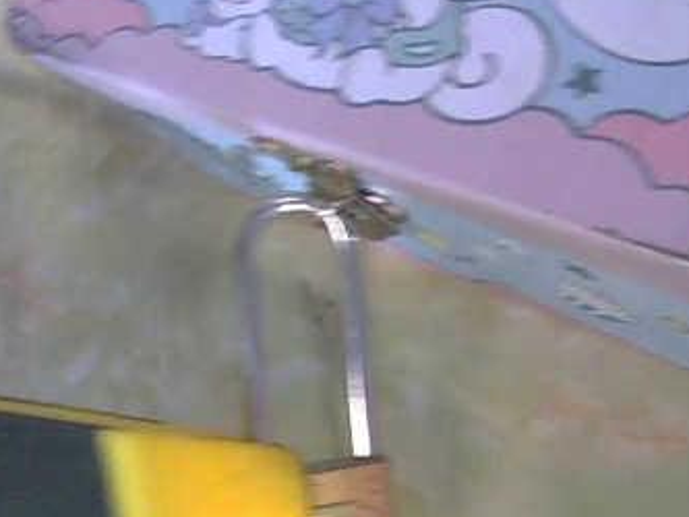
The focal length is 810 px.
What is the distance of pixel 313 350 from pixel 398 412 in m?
0.030

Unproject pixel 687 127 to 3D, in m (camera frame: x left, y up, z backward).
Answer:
(-0.049, 0.019, -0.110)

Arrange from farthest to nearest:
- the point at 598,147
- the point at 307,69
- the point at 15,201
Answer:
the point at 15,201
the point at 307,69
the point at 598,147

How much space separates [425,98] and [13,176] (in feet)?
0.675

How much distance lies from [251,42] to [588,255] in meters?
0.074

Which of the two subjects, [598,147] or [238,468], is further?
[238,468]

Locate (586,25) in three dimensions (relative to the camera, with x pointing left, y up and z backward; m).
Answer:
(-0.037, 0.036, -0.121)

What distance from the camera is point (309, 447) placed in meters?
0.199

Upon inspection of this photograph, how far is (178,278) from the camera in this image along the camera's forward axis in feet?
0.789

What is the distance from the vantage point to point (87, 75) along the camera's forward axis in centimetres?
17.1

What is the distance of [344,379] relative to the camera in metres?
0.202

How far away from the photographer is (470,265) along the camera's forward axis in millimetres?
175

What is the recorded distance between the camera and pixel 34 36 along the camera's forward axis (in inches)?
7.17

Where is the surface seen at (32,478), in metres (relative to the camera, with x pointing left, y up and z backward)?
(0.048, -0.034, -0.130)

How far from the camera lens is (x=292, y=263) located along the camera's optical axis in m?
0.223

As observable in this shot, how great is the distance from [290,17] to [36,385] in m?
0.154

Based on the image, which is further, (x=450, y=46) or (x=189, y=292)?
(x=189, y=292)

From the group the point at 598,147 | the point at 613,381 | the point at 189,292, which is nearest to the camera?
the point at 598,147

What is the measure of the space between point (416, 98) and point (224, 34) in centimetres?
4.5

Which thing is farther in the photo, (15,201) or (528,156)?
(15,201)

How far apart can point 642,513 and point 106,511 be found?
0.102 m

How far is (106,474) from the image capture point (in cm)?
13.1

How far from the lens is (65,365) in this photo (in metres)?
0.249
